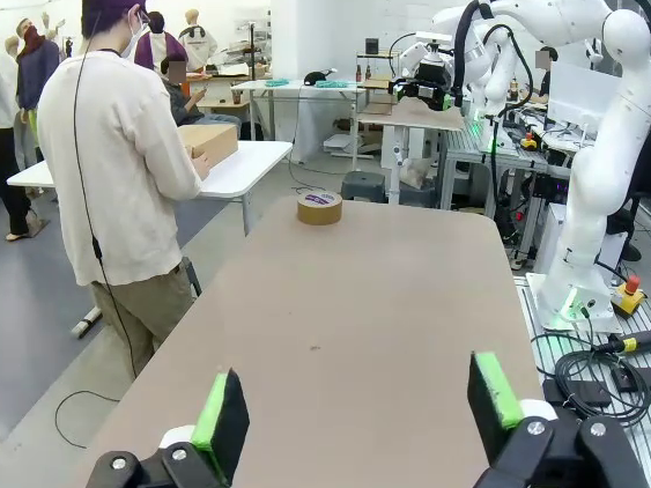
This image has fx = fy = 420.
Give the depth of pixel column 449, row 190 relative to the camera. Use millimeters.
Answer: 2404 millimeters
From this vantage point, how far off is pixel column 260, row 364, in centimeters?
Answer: 61 centimeters
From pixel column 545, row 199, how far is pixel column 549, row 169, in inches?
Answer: 8 inches
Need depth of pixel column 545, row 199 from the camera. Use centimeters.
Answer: 226 centimeters
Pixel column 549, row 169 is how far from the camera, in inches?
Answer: 84 inches
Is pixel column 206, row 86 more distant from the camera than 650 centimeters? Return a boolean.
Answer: False
